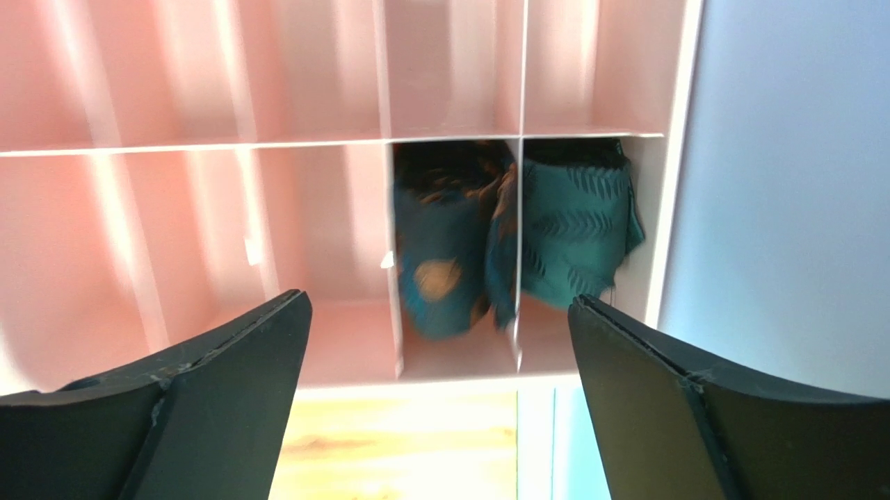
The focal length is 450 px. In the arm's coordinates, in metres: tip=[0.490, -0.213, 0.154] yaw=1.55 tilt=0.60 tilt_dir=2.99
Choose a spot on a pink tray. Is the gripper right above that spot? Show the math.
Pink tray: at (209, 208)
Spot straight below the gripper: (426, 246)
Offset right in the picture ≈ -0.126 m
Offset up in the picture ≈ 0.006 m
Picture right, in the arm's axes = (cos(yaw), sin(yaw)) = (cos(1.55), sin(1.55)) = (0.021, 1.000)
Picture up, in the arm's axes = (-sin(yaw), cos(yaw)) = (-1.000, 0.021)
Move = offset right * picture right + offset up * picture up = -0.126 * (0.021, 1.000) + 0.006 * (-1.000, 0.021) = (-0.009, -0.126) m
Target = tip + move = (0.490, -0.213) + (-0.009, -0.126) = (0.481, -0.339) m
Distance to move = sqrt((-0.009)^2 + (-0.126)^2) = 0.126 m
Lined up (within 0.02 m)? 0.126 >= 0.02, so no
